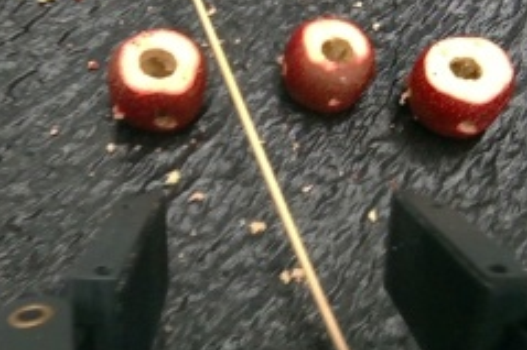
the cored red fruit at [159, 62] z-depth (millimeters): 145
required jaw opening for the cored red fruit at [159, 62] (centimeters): 2.8
